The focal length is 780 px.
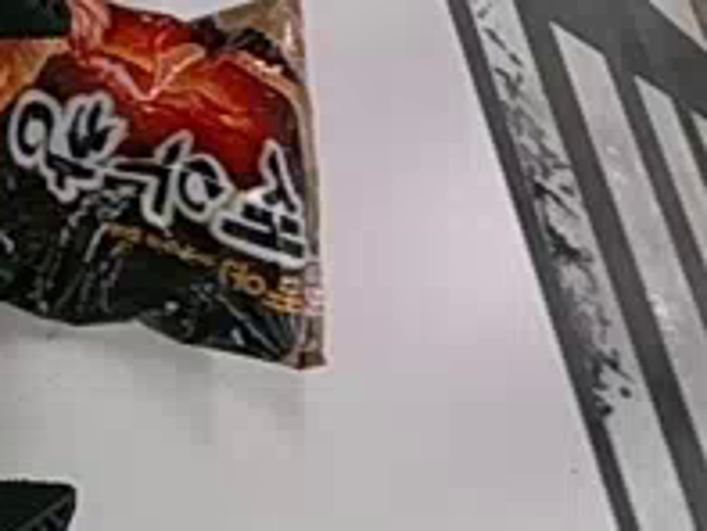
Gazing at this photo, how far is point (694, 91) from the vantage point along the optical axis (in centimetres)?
498.5

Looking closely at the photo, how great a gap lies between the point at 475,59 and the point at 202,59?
2.363 metres

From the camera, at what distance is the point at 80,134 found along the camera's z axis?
10.49 inches

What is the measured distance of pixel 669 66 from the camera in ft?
15.436

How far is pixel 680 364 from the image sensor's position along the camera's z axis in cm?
295.0

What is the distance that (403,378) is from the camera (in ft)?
1.369

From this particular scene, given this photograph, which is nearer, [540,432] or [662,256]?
[540,432]

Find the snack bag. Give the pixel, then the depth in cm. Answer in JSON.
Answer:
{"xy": [127, 188], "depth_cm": 27.5}

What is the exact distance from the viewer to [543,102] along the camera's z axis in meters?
2.887

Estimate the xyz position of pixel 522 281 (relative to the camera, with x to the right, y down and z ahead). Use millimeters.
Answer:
(121, 11, 558)

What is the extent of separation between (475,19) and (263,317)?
257.5 cm

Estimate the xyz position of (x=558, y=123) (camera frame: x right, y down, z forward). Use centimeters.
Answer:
(76.7, -53.3, 291.2)

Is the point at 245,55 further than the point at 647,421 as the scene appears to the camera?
No

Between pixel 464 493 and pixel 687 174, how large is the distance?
4095mm

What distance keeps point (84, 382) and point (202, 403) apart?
0.052 m

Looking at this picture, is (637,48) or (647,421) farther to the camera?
(637,48)

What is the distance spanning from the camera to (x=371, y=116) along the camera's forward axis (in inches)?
19.32

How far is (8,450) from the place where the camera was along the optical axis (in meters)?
0.251
